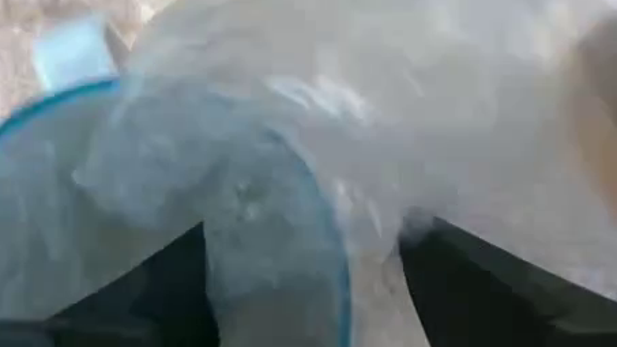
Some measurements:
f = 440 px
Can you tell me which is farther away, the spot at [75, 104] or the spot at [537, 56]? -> The spot at [537, 56].
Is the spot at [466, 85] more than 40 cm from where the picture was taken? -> No.
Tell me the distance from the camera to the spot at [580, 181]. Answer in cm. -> 19.5 cm.
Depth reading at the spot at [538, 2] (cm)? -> 20.7 cm.
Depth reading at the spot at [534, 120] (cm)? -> 19.6 cm.
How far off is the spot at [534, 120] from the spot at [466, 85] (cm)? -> 3.3 cm.
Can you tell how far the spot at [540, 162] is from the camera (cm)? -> 19.4 cm.
